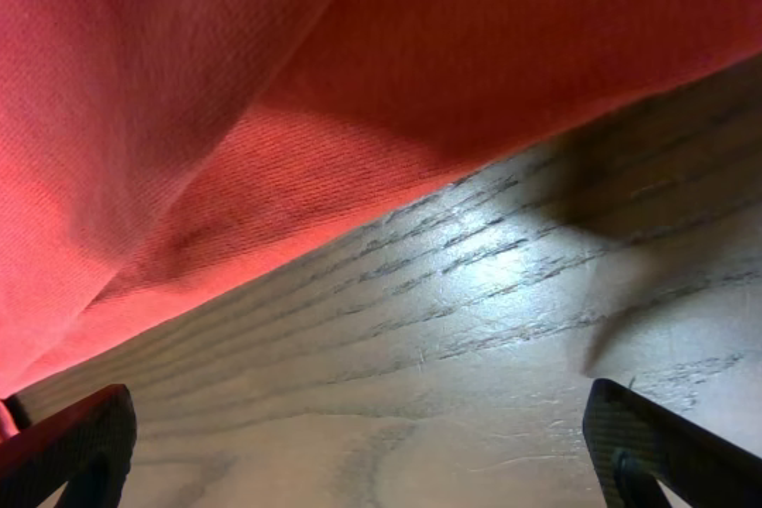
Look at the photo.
Q1. Along the gripper's forward direction, how far do the fingertips have left to the cloth at (160, 140)?
A1. Approximately 21 millimetres

Q2. How do I reposition the tool tip sideways and up or down so it's aimed at the cloth at (160, 140)?
A2. 39 millimetres left / 53 millimetres up

